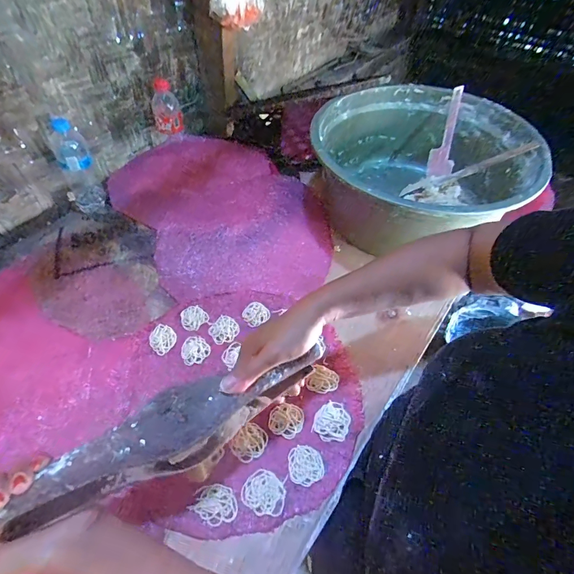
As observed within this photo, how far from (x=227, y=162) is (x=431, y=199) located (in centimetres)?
44.9

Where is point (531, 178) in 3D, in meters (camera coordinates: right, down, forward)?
(0.427, -0.189, 0.610)

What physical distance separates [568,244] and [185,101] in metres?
0.951

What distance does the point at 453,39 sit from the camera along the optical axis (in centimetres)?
159.1

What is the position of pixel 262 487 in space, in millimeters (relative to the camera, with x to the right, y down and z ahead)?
(-30, 248, 434)

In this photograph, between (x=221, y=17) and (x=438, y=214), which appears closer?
(x=438, y=214)

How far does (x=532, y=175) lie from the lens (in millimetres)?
608

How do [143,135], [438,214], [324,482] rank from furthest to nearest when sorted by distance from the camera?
1. [143,135]
2. [438,214]
3. [324,482]

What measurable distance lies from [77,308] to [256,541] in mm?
434

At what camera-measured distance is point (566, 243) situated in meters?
0.360

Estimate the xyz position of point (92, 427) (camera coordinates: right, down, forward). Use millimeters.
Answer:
(-258, 186, 465)

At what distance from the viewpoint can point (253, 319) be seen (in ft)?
1.930

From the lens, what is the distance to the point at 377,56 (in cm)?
146.0

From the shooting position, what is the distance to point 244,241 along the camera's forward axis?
67.4 cm

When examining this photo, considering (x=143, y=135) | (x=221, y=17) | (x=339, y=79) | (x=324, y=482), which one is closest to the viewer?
(x=324, y=482)

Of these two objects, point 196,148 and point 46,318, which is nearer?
point 46,318

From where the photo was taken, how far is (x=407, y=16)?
1.468 m

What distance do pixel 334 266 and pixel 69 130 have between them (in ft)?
2.063

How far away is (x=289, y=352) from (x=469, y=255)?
253 millimetres

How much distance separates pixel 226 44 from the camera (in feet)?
3.106

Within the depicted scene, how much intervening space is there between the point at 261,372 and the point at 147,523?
0.242 metres

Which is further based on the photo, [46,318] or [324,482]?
[46,318]

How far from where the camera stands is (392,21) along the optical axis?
4.834ft
